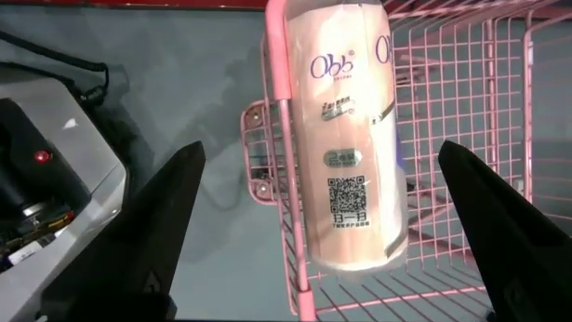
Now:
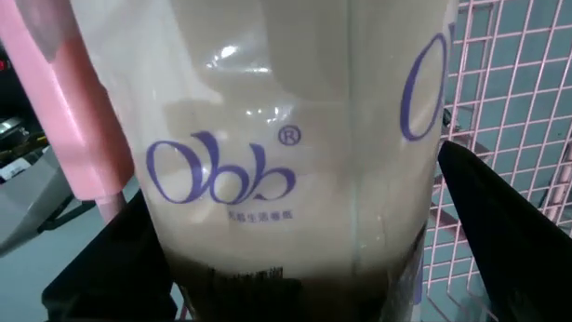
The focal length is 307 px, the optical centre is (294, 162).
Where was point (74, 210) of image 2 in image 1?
hidden
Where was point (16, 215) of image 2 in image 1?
[19, 298]
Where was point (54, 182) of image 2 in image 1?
[65, 260]
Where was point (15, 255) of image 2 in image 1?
out of view
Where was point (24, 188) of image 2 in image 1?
[33, 269]
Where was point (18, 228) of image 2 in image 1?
[17, 313]
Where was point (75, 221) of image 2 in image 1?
hidden
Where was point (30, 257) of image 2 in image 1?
out of view
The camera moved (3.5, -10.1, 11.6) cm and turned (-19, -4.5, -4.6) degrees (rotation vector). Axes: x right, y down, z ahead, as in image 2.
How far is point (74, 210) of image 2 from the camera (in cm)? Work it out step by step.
Match in image 1: hidden, so can't triangulate
Depth by eye ≈ 68.8 cm
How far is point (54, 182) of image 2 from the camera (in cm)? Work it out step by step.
Match in image 1: (65, 260)
Lens distortion: small
Corrected for the turn = (65, 260) rotated by (19, 4.5, 4.6) degrees = (106, 137)
Disparity in x = 106 - 54 = 52 px
Pixels from centre = 106 - 294 = -188 px
Depth = (focal length * move right - pixels from centre * move ahead) / disparity = (307 * 3.5 - (-188) * 11.6) / 52 = (1074.5 - (-2180.8)) / 52 = 3255.3 / 52 = 62.6 cm
